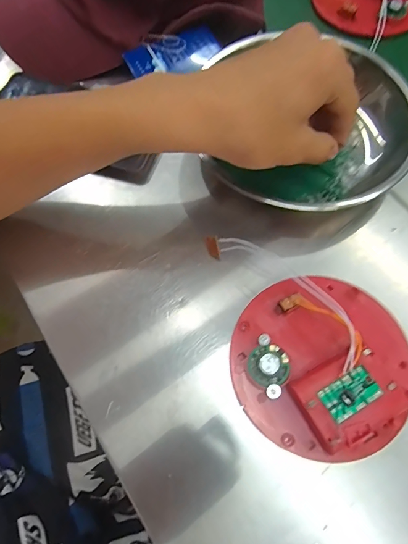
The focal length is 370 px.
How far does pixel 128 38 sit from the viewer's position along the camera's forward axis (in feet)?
1.172

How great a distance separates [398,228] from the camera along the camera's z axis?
0.987ft

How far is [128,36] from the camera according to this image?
356 millimetres

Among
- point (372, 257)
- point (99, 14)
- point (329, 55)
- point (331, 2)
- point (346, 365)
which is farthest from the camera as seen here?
point (331, 2)

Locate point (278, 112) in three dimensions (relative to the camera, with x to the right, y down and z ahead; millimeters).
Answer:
(43, -93, 213)

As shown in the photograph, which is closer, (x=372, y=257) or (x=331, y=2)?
(x=372, y=257)

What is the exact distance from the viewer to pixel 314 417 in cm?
22.8

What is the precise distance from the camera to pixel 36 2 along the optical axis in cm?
35.0

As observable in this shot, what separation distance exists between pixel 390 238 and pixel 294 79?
157mm

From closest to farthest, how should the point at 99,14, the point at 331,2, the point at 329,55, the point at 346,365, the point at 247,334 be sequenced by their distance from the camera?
the point at 329,55 < the point at 346,365 < the point at 247,334 < the point at 99,14 < the point at 331,2

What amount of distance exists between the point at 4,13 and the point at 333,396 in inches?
17.88

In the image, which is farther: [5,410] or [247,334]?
[5,410]

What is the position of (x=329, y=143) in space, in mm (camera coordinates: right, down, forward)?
(86, -88, 254)

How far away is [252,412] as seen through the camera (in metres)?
0.245

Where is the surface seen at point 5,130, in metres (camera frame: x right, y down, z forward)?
(-0.122, -0.087, 0.222)

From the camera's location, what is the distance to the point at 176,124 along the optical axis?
0.216 meters

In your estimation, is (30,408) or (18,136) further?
(30,408)

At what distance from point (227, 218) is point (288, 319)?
14.6cm

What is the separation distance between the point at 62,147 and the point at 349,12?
0.363 m

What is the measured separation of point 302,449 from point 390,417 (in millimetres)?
58

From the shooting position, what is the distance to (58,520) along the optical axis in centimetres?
35.0

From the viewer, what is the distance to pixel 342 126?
0.870 feet

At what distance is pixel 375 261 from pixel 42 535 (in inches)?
15.14
